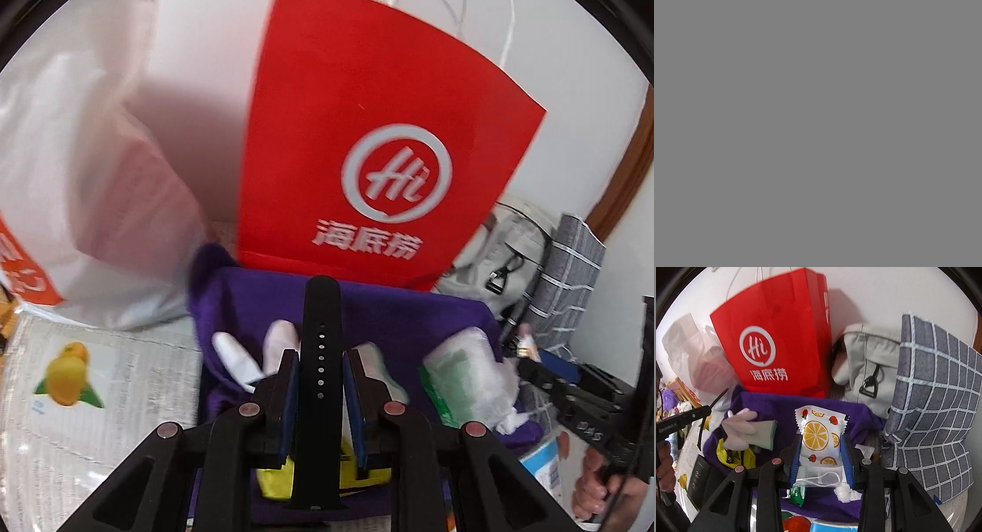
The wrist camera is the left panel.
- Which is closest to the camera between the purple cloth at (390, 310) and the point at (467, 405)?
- the point at (467, 405)
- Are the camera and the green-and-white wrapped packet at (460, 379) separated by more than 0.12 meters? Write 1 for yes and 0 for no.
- 1
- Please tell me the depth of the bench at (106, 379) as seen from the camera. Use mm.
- roughly 157 millimeters
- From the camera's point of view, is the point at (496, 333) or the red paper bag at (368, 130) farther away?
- the point at (496, 333)
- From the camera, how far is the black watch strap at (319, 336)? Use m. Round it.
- roughly 0.13 meters
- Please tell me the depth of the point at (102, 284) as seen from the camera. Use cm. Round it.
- roughly 13 centimeters
